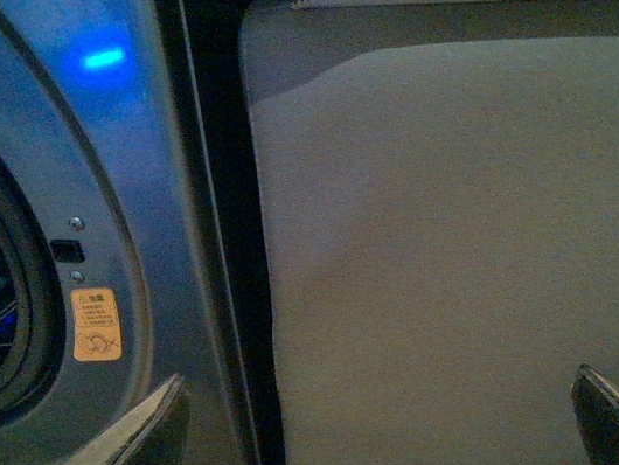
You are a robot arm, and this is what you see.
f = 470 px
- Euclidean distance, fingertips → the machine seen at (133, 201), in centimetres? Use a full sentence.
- Right now, the machine seen at (133, 201) is 21 cm from the gripper tips.
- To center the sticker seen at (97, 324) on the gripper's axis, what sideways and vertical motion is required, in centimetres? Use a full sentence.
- In gripper coordinates, pointing the fingers straight at the sticker seen at (97, 324) calls for a shift of 17 cm to the left and 12 cm down.
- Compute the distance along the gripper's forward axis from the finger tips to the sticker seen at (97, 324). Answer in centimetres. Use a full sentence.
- The sticker seen at (97, 324) lies ahead of the gripper tips, along the gripper axis, by 19 cm.
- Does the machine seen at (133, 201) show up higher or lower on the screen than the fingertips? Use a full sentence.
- The machine seen at (133, 201) is higher in the picture.
